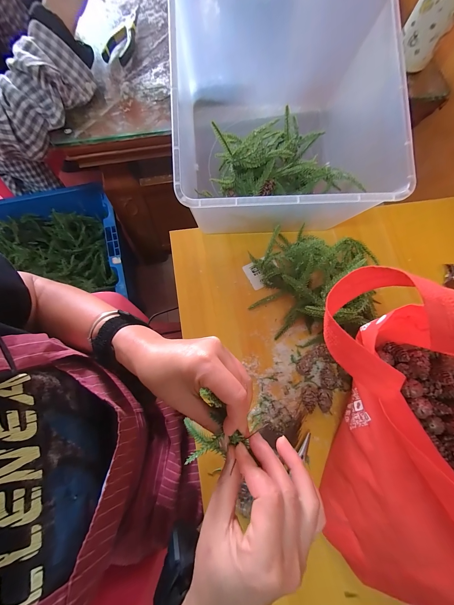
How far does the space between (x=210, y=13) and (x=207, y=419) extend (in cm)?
53.1

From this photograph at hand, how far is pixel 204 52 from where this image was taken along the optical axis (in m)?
0.40

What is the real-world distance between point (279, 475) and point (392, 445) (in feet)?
0.54

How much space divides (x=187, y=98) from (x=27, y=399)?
20.32 inches

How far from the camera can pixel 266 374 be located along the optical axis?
362mm

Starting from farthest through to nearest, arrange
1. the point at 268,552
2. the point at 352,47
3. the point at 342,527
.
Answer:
the point at 352,47 → the point at 342,527 → the point at 268,552

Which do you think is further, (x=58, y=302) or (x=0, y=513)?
(x=58, y=302)

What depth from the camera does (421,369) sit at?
1.020 feet

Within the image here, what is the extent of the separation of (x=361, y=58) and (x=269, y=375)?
515 millimetres

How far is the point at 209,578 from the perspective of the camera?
0.454 feet

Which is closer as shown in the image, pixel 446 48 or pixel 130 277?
pixel 446 48

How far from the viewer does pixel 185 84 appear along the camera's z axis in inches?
16.77

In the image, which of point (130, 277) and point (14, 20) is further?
point (130, 277)

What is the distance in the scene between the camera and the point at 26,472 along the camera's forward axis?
0.494ft

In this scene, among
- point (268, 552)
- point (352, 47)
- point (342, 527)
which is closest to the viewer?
point (268, 552)

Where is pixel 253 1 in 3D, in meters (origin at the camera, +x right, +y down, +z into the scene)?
(0.033, -0.409, 0.362)

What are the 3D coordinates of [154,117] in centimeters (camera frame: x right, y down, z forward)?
(-14.1, -34.6, 46.7)

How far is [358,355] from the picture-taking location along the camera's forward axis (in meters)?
0.17

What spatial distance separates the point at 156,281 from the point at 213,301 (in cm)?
76.4

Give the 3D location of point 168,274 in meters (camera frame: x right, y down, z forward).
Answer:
(-0.280, -0.121, 1.081)

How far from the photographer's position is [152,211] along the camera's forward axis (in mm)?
676

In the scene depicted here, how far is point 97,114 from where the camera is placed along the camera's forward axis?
1.515 feet

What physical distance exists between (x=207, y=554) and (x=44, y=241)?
88.4cm
